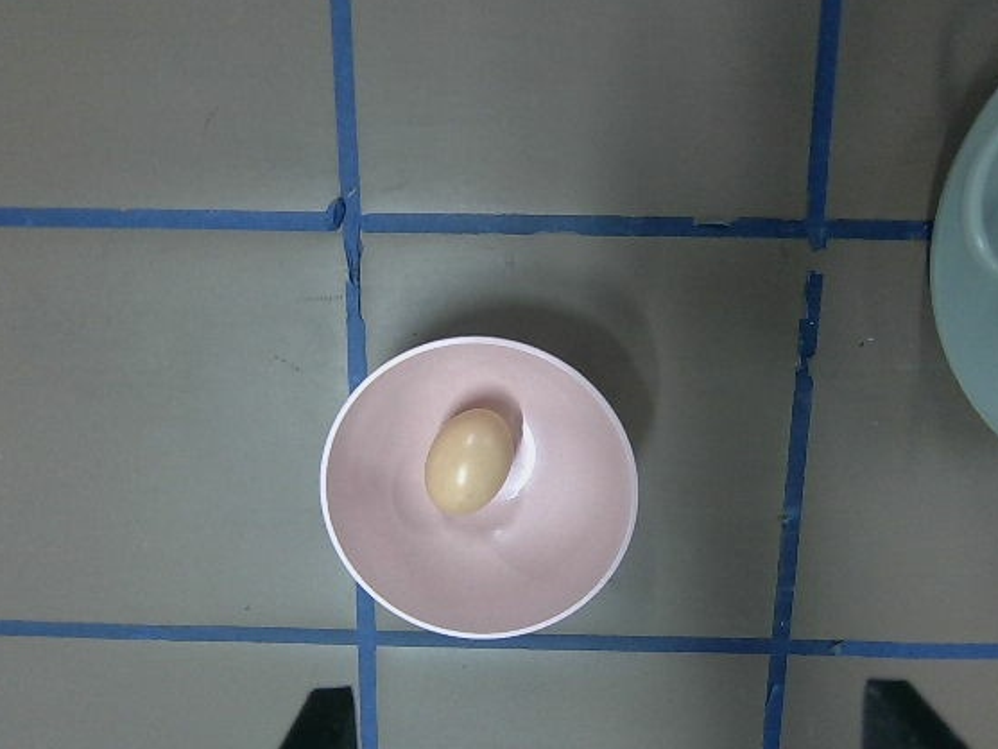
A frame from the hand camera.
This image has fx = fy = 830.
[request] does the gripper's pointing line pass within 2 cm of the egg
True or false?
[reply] False.
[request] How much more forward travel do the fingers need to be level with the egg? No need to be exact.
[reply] 27 cm.
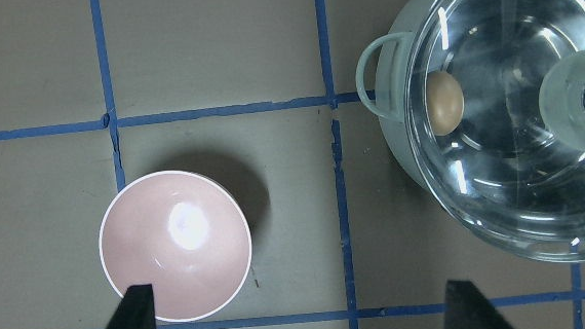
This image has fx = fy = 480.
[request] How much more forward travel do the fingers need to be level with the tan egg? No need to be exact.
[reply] 27 cm.
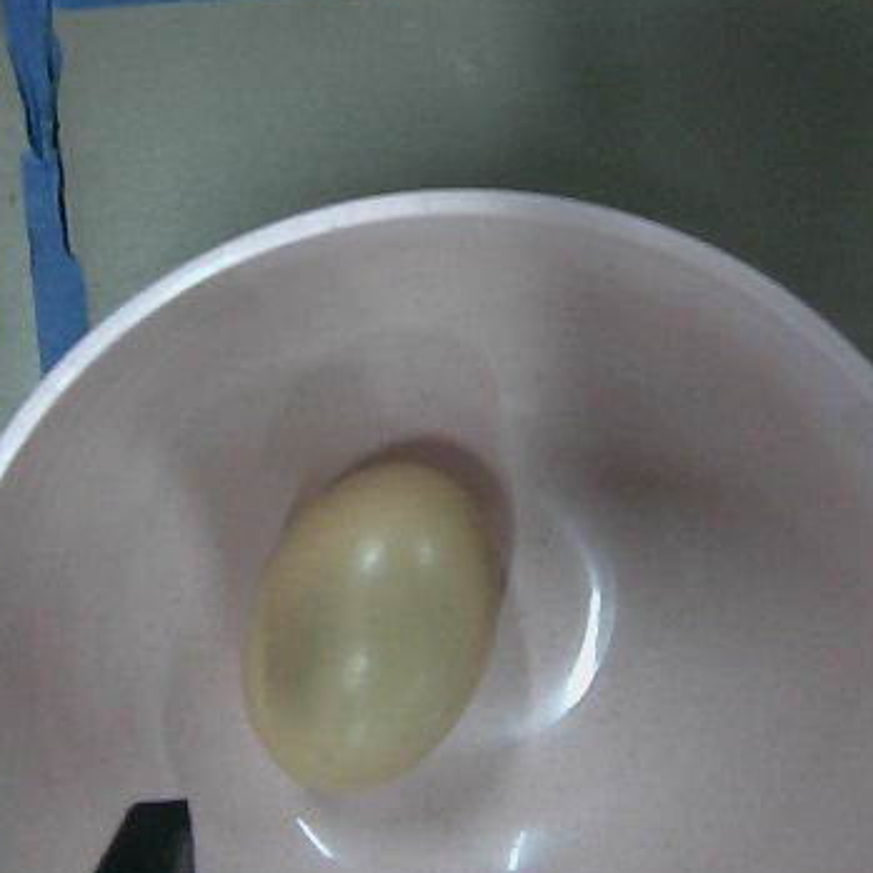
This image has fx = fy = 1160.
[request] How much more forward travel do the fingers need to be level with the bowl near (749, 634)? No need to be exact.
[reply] 5 cm.
